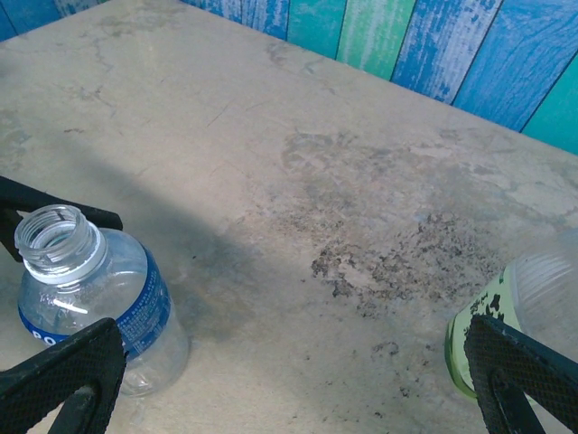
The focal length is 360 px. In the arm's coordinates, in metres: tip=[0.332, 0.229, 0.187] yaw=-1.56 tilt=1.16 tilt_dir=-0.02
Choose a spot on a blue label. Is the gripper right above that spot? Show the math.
Blue label: at (141, 325)
Going straight down, the gripper lands at: (280, 432)
Error right in the image ≈ -0.073 m
Error up in the image ≈ 0.033 m
Image right, in the arm's axes = (cos(yaw), sin(yaw)) = (cos(-1.56), sin(-1.56)) = (0.011, -1.000)
Image up, in the arm's axes = (-sin(yaw), cos(yaw)) = (1.000, 0.011)
Move = error right · image right + error up · image up = -0.073 · (0.011, -1.000) + 0.033 · (1.000, 0.011) = (0.032, 0.073) m
Goal = tip + move = (0.332, 0.229) + (0.032, 0.073) = (0.364, 0.302) m
Length of the move = √(0.032² + 0.073²) = 0.080 m
Lined up (within 0.02 m)? 0.080 ≥ 0.02, so no
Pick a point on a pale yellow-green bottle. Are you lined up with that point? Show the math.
Pale yellow-green bottle: at (533, 296)
Going straight down, the gripper lands at: (280, 432)
Error right in the image ≈ 0.116 m
Error up in the image ≈ 0.040 m
Image right, in the arm's axes = (cos(yaw), sin(yaw)) = (cos(-1.56), sin(-1.56)) = (0.011, -1.000)
Image up, in the arm's axes = (-sin(yaw), cos(yaw)) = (1.000, 0.011)
Move = error right · image right + error up · image up = 0.116 · (0.011, -1.000) + 0.040 · (1.000, 0.011) = (0.041, -0.116) m
Goal = tip + move = (0.332, 0.229) + (0.041, -0.116) = (0.373, 0.113) m
Length of the move = √(0.041² + (-0.116)²) = 0.123 m
Lined up (within 0.02 m)? 0.123 ≥ 0.02, so no
